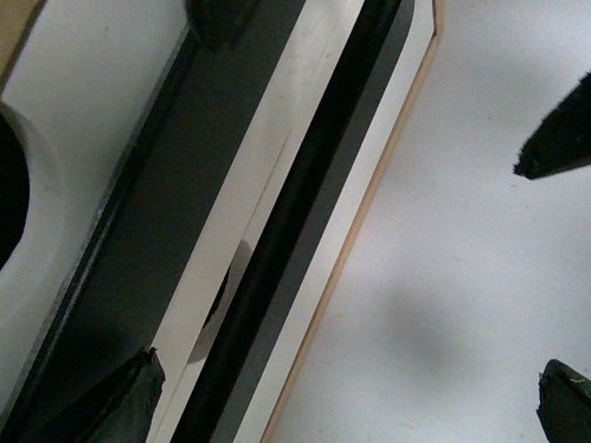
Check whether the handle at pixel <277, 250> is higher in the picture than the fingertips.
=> Yes.
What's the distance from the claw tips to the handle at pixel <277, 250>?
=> It measures 29 millimetres.
